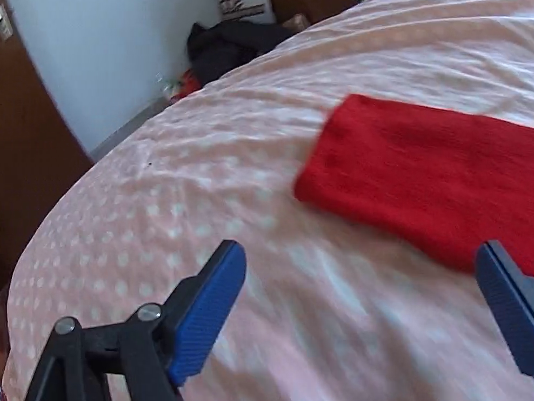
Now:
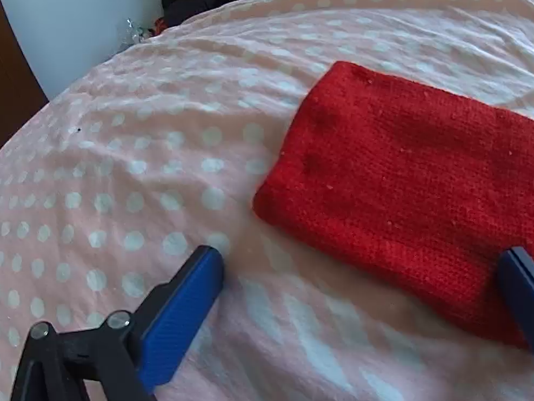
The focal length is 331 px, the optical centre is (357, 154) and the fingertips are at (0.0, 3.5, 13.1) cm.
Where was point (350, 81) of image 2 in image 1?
[357, 107]
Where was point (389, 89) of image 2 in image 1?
[387, 109]
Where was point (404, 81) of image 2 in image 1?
[398, 103]
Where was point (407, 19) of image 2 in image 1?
[403, 56]
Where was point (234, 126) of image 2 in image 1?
[276, 147]
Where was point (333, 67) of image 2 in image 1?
[345, 99]
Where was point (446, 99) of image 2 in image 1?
[430, 113]
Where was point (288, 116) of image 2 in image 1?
[315, 136]
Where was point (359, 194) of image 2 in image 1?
[365, 178]
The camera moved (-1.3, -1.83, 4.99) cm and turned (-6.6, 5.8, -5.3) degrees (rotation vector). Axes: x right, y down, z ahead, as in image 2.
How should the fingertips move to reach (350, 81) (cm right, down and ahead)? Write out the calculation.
Match in image 1: (357, 107)
Lens distortion: small
With the camera's turn undone = (357, 107) rotated by (6.6, -5.8, 5.3) degrees = (329, 66)
Parallax in x = 329 − 350 = -21 px
Pixels from centre = 329 − 357 = -28 px
Depth = (focal length × move right − pixels from centre × move ahead) / parallax = (331 × (-1.3) − (-28) × 4.99) / (-21) = (-430.3 − (-139.72)) / (-21) = -290.58 / (-21) = 13.8 cm
Right of the camera = (x − centre x) × depth / focal length = (350 − 357) × 13.8 / 331 = -0.3 cm
Down from the camera = (y − centre y) × depth / focal length = (81 − 154) × 13.8 / 331 = -3.0 cm
From the fingertips = (right, down, depth) − fingertips = (-0.3, -3.0, 13.8) − (0.0, 3.5, 13.1) = (-0.3, -6.5, 0.7) cm
Would closing now pinch that exact spot? no
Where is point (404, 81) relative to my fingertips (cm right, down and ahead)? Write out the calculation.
Match in image 1: (398, 103)
Lens distortion: small
With the camera's turn undone = (398, 103) rotated by (6.6, -5.8, 5.3) degrees = (371, 66)
Parallax in x = 371 − 404 = -33 px
Pixels from centre = 371 − 357 = 14 px
Depth = (focal length × move right − pixels from centre × move ahead) / parallax = (331 × (-1.3) − 14 × 4.99) / (-33) = (-430.3 − 69.86) / (-33) = -500.16 / (-33) = 15.2 cm
Right of the camera = (x − centre x) × depth / focal length = (404 − 357) × 15.2 / 331 = 2.2 cm
Down from the camera = (y − centre y) × depth / focal length = (81 − 154) × 15.2 / 331 = -3.4 cm
From the fingertips = (right, down, depth) − fingertips = (2.2, -3.4, 15.2) − (0.0, 3.5, 13.1) = (2.2, -6.9, 2.1) cm
Would closing now pinch that exact spot? no
